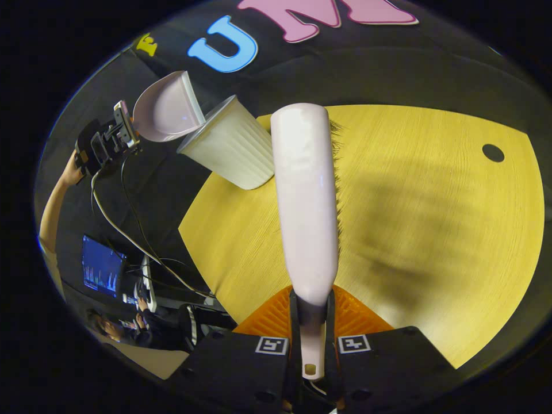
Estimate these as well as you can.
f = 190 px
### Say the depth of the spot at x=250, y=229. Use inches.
19.0 in

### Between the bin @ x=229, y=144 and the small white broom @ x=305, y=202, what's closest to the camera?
the small white broom

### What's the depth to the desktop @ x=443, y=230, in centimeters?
19.8 cm

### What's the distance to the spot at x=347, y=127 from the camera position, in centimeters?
43.6 cm

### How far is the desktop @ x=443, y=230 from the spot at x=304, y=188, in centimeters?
27.0 cm

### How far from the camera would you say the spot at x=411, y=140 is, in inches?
11.7 in

